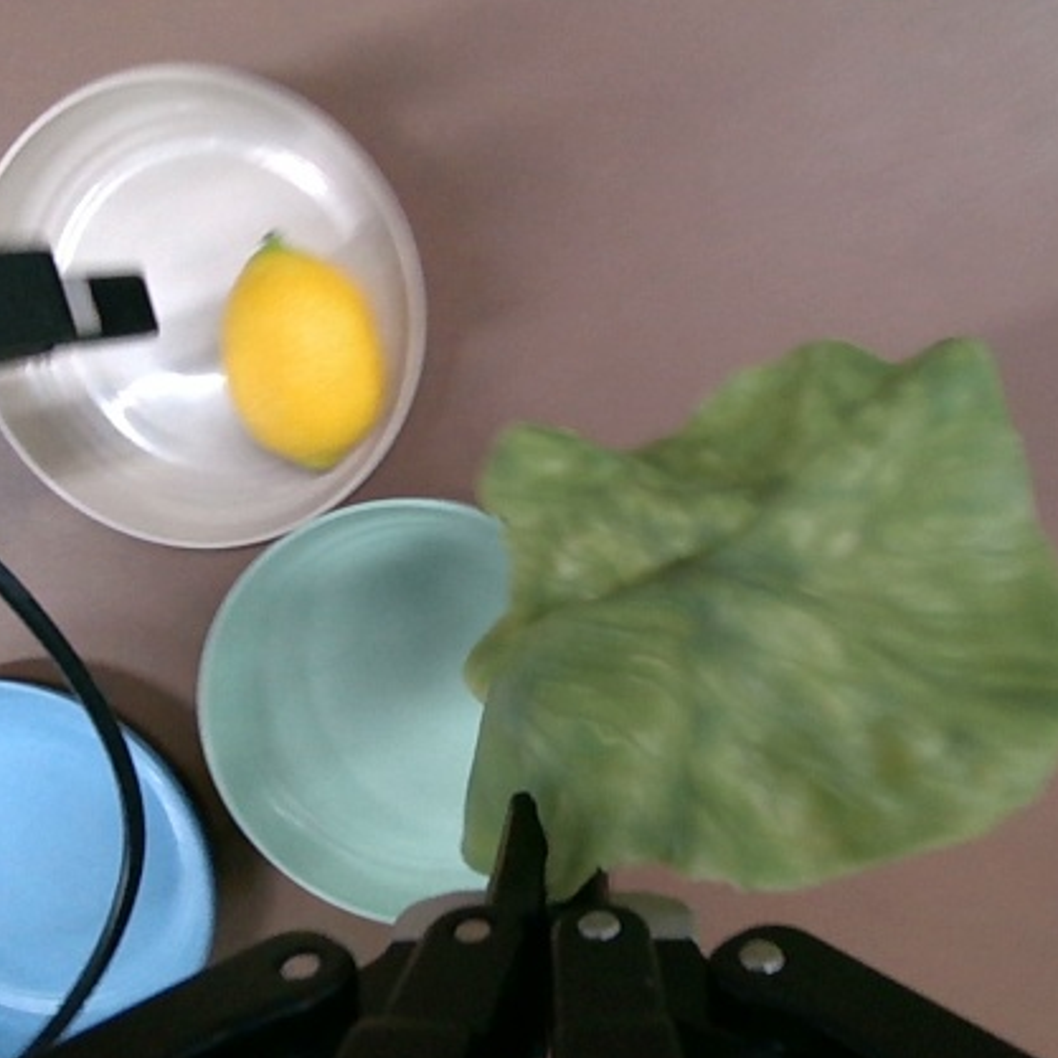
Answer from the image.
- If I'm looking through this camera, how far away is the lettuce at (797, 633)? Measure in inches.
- 5.8 in
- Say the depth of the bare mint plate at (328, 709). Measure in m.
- 0.443 m
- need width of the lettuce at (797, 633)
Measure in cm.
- 9.1 cm
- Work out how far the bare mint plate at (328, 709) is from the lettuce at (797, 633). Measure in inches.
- 13.6 in
